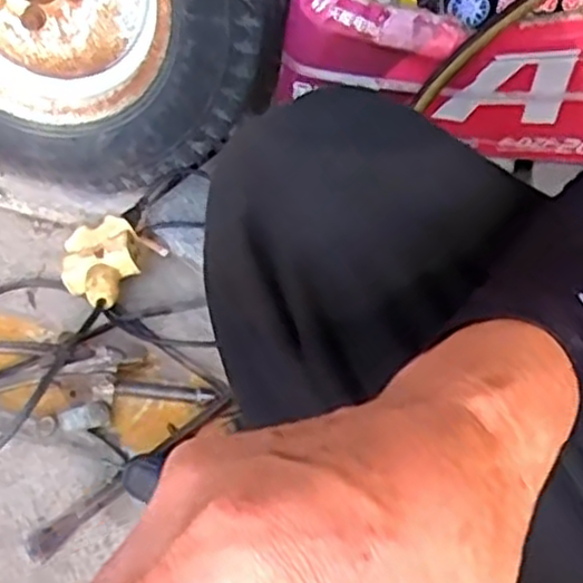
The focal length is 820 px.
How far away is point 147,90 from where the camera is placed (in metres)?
0.83

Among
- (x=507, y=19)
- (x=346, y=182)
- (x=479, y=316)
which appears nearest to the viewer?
(x=479, y=316)

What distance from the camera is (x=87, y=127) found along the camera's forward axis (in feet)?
2.88

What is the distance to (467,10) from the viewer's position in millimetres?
739

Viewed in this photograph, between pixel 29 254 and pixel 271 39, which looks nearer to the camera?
pixel 271 39

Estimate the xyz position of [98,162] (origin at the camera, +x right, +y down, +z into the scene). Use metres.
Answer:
(-0.216, -0.144, 0.894)

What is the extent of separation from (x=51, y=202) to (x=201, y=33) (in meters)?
0.30

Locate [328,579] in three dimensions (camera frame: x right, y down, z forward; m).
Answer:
(0.008, 0.066, 0.203)

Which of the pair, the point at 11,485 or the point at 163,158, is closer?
the point at 11,485

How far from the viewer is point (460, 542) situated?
21.8cm

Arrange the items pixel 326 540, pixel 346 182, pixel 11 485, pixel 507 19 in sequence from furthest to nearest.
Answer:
pixel 11 485, pixel 507 19, pixel 346 182, pixel 326 540

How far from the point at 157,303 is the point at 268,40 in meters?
0.30

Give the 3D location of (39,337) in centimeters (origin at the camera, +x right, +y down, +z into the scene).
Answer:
(-26.5, 4.8, 85.0)

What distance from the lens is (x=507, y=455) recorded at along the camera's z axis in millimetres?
238

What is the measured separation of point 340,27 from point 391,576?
627mm

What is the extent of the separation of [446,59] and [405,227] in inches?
16.78

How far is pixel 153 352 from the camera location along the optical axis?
82.4cm

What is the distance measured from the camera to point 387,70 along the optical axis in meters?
0.77

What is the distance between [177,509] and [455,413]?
82mm

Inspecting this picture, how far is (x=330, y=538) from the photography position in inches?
8.09

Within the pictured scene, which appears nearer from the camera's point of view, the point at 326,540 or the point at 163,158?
the point at 326,540

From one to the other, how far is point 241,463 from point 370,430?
3.8 cm

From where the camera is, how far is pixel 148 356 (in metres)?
0.82
